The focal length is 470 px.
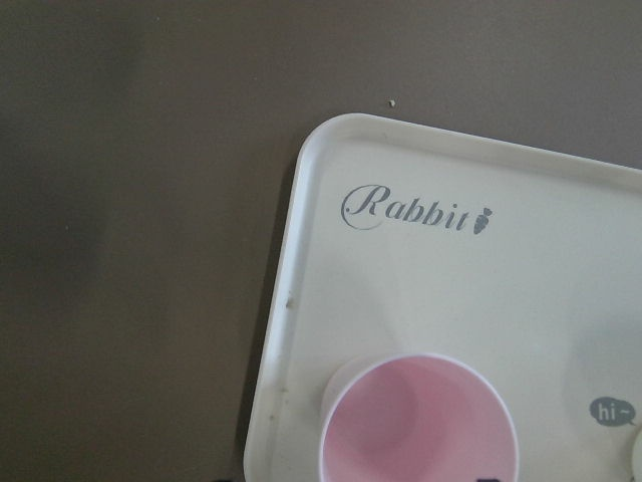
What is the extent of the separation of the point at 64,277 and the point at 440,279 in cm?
20.5

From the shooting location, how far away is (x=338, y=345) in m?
0.257

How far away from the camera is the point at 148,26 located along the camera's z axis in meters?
0.268

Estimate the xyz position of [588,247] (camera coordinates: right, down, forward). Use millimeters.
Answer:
(158, 2, 277)

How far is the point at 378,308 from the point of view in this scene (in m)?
0.261

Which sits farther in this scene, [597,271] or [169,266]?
[597,271]

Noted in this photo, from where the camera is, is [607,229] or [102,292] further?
[607,229]

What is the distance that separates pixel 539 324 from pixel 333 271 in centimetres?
12.3

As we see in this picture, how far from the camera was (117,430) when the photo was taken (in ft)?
0.793

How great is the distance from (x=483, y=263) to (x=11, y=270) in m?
0.258

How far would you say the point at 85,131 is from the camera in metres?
0.258

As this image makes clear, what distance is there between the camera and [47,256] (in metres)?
0.248

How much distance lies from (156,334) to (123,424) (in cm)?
4.8

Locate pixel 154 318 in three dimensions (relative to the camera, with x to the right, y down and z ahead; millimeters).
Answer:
(-89, 40, 250)

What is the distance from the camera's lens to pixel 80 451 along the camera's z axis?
23.9cm

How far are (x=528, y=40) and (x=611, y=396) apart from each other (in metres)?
0.219

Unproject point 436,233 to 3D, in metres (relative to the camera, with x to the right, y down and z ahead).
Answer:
(0.067, -0.006, 0.269)

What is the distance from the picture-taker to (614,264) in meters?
0.277

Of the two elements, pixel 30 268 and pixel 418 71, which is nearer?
pixel 30 268

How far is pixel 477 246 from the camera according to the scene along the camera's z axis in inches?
10.65

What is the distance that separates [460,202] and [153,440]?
21.3 cm
